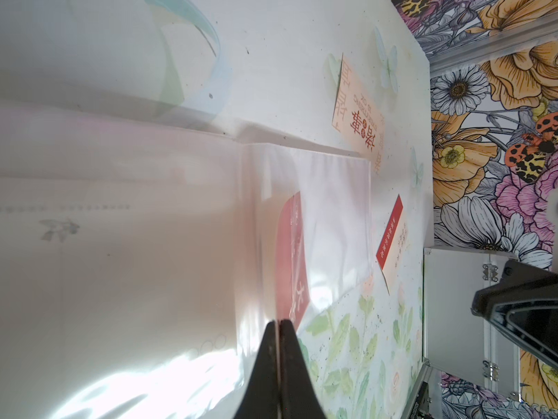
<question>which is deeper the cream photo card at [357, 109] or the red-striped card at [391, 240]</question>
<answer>red-striped card</answer>
